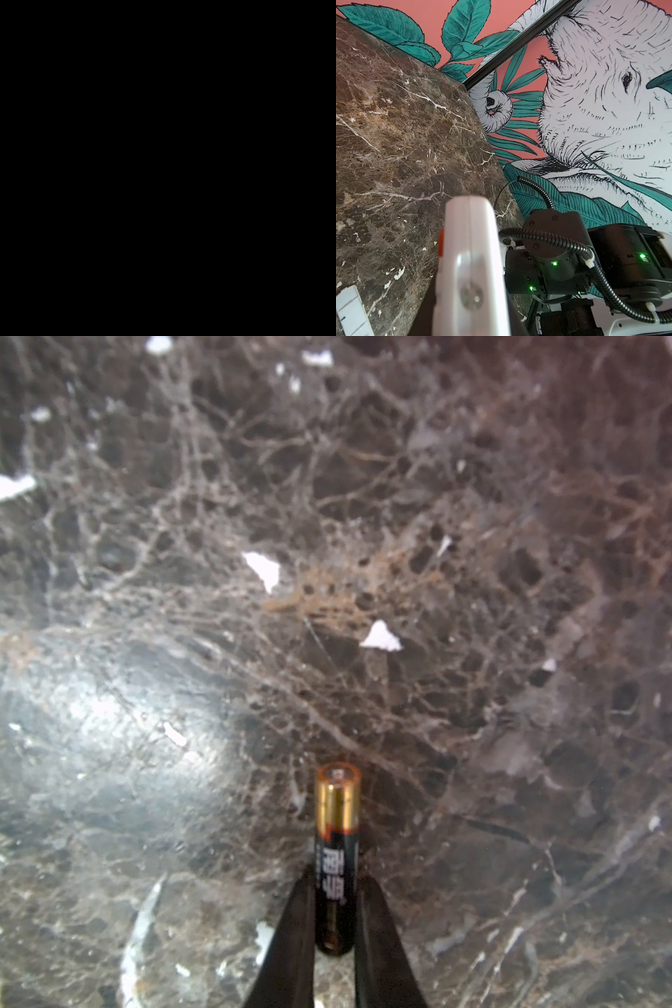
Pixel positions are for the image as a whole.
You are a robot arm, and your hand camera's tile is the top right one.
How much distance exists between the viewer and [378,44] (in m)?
0.42

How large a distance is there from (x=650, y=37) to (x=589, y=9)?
20.6 centimetres

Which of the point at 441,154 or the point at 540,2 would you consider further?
the point at 540,2

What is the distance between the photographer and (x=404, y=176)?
340 mm

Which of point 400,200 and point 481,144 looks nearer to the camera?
point 400,200

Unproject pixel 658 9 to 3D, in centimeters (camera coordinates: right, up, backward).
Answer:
(44.3, 43.8, -68.8)

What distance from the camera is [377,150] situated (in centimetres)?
30.9

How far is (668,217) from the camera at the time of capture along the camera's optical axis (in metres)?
0.72

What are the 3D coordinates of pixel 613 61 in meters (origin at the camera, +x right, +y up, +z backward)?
(0.343, 0.323, -0.730)

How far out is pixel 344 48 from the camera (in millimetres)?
325

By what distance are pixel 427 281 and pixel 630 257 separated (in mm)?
270

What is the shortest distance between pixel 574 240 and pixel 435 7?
1.925 feet

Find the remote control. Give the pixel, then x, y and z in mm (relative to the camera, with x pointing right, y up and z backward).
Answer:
(470,254), at (-9, -21, -54)

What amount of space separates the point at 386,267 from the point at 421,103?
36.4cm

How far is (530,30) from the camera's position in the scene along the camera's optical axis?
0.78m

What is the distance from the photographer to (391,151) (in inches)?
13.22

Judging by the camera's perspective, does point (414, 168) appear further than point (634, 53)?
No

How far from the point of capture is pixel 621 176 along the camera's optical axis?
0.75 meters
